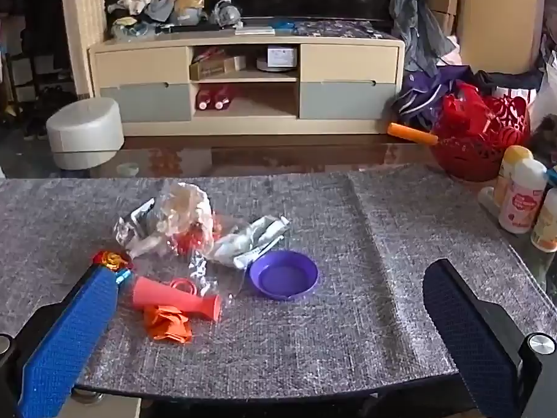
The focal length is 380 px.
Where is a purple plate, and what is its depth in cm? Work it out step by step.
Position in the image: (280, 274)
Endpoints: (248, 275), (318, 275)
Size in pixels = 318 - 248 = 70 px
Physical size ≈ 7.9 cm
Depth = focal length × physical size / size in pixels = 380 × 7.9 / 70 = 42.9 cm
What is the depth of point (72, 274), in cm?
40.8
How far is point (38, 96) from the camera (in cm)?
198.1
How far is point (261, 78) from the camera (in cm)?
169.8
